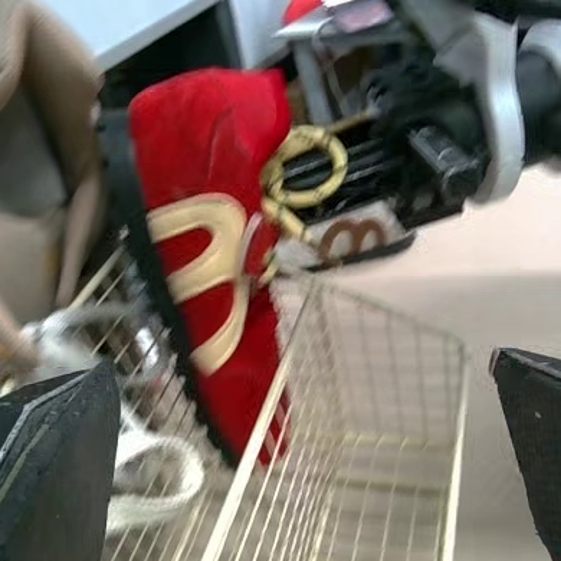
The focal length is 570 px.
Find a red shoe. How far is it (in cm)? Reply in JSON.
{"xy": [207, 128], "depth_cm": 17.9}
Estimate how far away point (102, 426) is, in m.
0.091
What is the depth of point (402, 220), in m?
0.241
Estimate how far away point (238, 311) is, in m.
0.201
